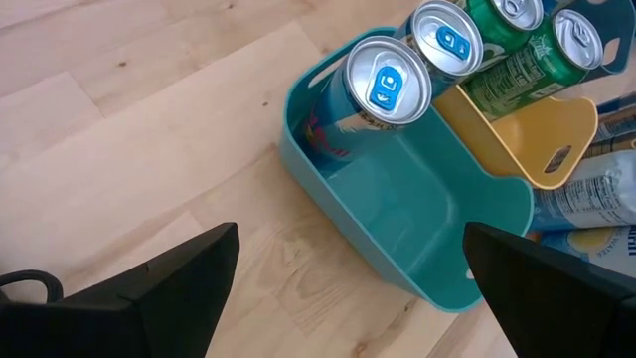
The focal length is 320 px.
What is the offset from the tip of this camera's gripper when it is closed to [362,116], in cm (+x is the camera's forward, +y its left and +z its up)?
(6.6, -1.2, 5.5)

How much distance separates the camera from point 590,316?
0.062m

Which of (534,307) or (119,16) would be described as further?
(119,16)

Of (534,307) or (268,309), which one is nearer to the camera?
(534,307)

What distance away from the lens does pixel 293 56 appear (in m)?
0.317

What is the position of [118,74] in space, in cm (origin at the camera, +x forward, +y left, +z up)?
(26.0, 16.5, 8.8)

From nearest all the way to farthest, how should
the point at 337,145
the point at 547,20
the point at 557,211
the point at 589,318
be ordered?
the point at 589,318 < the point at 337,145 < the point at 547,20 < the point at 557,211

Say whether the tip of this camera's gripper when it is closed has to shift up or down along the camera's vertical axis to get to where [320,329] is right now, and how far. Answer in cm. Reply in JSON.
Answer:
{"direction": "down", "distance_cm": 10.6}

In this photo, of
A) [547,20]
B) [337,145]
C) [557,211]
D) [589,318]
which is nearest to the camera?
[589,318]

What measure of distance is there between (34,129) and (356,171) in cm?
25.8

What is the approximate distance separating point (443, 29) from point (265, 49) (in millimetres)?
173

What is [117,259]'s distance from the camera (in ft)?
0.772

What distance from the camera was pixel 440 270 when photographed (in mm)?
286

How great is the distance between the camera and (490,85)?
0.987 ft

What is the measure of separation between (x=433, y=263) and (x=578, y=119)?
0.713 ft

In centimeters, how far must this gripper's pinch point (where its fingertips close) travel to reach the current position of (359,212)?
19.8

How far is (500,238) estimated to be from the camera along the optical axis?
0.297ft

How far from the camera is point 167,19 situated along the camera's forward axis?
28.2 centimetres

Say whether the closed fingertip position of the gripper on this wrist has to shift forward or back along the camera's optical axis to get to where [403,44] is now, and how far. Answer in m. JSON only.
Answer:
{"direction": "forward", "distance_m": 0.074}

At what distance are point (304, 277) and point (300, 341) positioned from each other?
5.1 cm

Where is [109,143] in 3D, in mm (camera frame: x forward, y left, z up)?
(248, 164, 30)

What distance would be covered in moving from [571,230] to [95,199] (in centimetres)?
44.4

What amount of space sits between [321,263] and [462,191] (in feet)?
0.539

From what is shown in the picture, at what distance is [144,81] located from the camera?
0.872ft

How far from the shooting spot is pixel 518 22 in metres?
0.245

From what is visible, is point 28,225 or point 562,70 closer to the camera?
point 28,225

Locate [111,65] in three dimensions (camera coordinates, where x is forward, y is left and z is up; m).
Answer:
(0.260, 0.170, 0.095)
